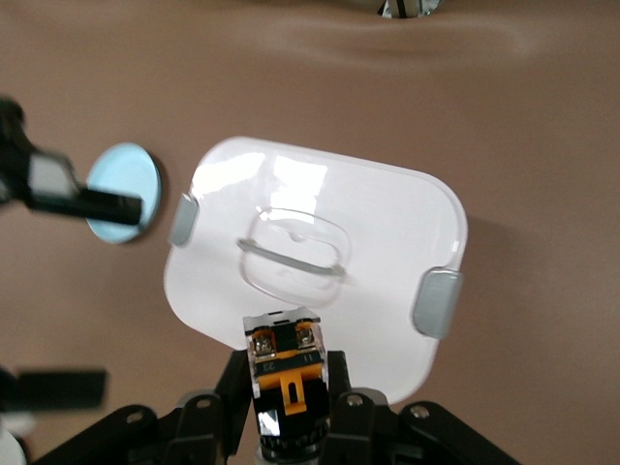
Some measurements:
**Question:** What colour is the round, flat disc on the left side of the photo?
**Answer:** Light blue

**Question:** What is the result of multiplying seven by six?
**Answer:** Seven multiplied by six equals forty-two.

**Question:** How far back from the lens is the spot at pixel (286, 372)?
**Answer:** 14 cm.

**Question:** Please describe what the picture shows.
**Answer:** The picture shows a white lid with grey clips on a brown surface, with a light blue disc to its left and black mechanical parts, including a component with orange and clear sections, in the foreground.

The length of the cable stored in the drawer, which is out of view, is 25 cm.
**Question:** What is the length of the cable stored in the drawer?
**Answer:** 25 cm

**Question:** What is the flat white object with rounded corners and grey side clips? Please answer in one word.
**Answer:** Lid

